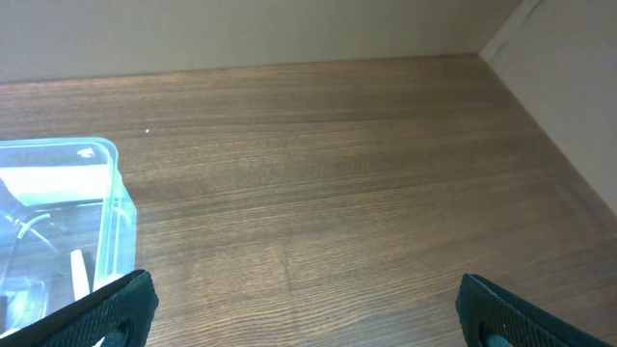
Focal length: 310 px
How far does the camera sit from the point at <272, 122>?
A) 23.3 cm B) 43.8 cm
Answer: B
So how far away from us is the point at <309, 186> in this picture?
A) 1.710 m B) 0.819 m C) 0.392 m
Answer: C
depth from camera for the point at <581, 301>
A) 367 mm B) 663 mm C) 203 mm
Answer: A
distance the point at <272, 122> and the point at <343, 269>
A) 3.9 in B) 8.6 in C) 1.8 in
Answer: B
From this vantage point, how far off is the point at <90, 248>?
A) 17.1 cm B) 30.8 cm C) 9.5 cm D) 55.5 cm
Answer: B
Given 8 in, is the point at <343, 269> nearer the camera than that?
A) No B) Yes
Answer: A
